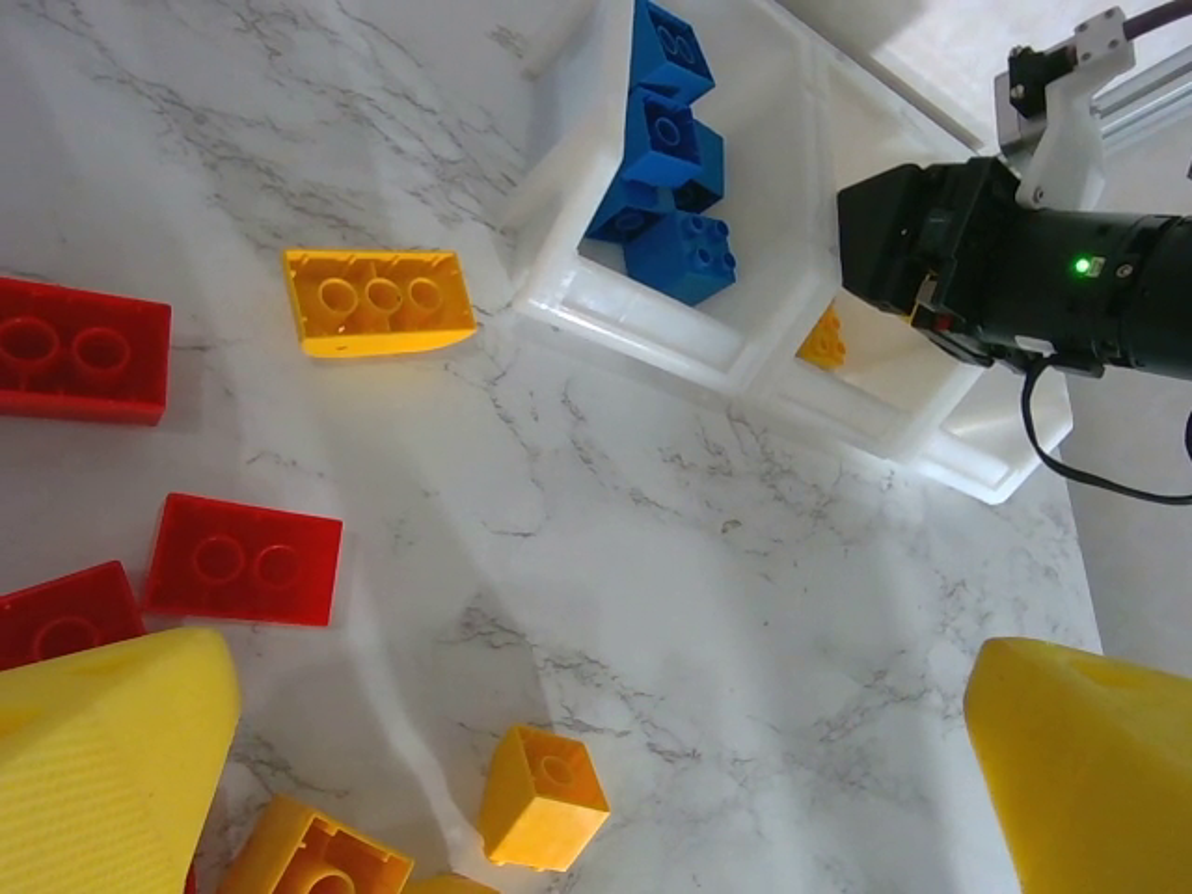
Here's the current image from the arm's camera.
The true length of the yellow lego at <362, 302>, not its pixel size, is 6.3 cm.
Of the yellow lego at <362, 302> and the blue lego at <680, 256>, the camera is farther from the blue lego.
A gripper closing on the yellow lego at <362, 302> needs an opening of about 3.6 cm.
The real-world distance between the yellow lego at <362, 302> and the blue lego at <680, 256> is approximately 14.5 cm.
